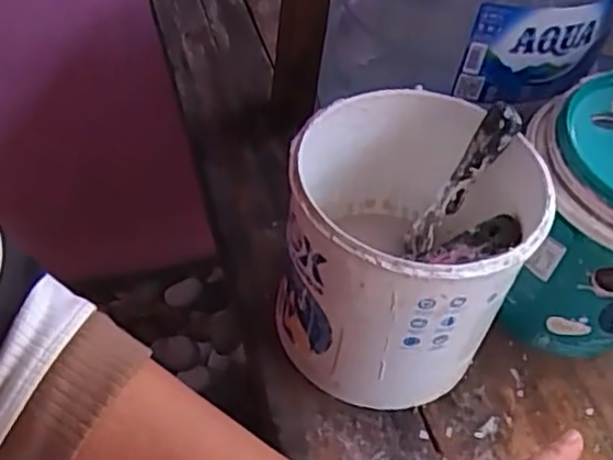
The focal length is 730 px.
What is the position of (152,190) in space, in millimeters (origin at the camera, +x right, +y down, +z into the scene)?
(-250, -64, 1175)

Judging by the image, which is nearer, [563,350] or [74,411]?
[74,411]

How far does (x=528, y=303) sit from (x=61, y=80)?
2.634 ft

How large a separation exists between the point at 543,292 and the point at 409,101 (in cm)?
18.2

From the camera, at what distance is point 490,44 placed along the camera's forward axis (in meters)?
0.580

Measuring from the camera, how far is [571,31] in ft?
1.917

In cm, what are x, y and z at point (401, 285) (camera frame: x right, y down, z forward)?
(5.9, 3.5, 45.7)

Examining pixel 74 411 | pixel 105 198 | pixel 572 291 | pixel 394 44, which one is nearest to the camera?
pixel 74 411

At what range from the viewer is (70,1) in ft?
3.361

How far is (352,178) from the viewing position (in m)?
0.624

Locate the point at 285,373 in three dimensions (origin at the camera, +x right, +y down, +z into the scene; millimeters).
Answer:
(-17, 116, 589)

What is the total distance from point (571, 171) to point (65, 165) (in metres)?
0.884

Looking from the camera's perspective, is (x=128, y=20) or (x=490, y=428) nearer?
(x=490, y=428)

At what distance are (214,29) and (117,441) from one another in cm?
63.2

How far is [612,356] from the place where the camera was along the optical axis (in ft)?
2.082

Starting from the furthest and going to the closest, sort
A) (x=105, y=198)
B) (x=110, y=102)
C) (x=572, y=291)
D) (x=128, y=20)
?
(x=105, y=198)
(x=110, y=102)
(x=128, y=20)
(x=572, y=291)

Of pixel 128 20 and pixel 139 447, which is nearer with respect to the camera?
pixel 139 447

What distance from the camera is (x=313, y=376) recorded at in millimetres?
577

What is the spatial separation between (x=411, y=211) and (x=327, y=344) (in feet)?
0.512

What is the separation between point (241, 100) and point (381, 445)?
1.307 feet

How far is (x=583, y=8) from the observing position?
57.2 centimetres

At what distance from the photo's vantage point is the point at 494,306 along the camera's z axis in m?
0.510

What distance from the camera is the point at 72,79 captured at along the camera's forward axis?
109.4 cm
